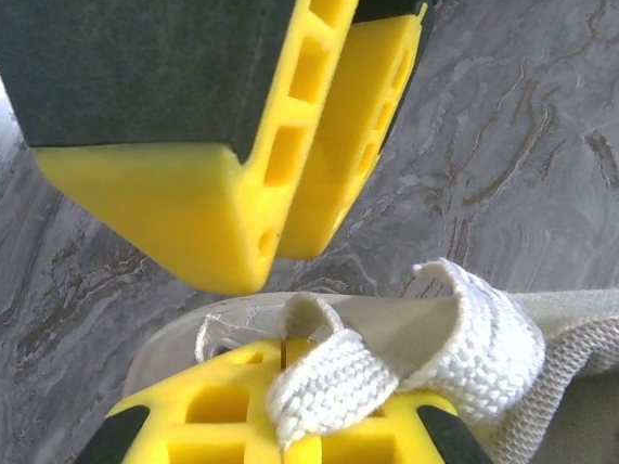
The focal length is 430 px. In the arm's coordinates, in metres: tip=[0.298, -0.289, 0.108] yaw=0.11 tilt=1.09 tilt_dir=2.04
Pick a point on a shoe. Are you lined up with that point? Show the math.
Shoe: at (521, 365)
Going straight down, the gripper lands at: (418, 399)
Offset right in the picture ≈ 0.046 m
Offset up in the picture ≈ -0.004 m
Picture right, in the arm's axes = (cos(yaw), sin(yaw)) = (cos(0.11), sin(0.11)) = (0.994, 0.110)
Picture up, in the arm's axes = (-sin(yaw), cos(yaw)) = (-0.110, 0.994)
Move = offset right × picture right + offset up × picture up = 0.046 × (0.994, 0.110) + (-0.004) × (-0.110, 0.994) = (0.046, 0.001) m
Goal = tip + move = (0.298, -0.289) + (0.046, 0.001) = (0.344, -0.288) m
Distance to move = √(0.046² + 0.001²) = 0.046 m
Lined up (within 0.02 m)? 0.046 ≥ 0.02, so no
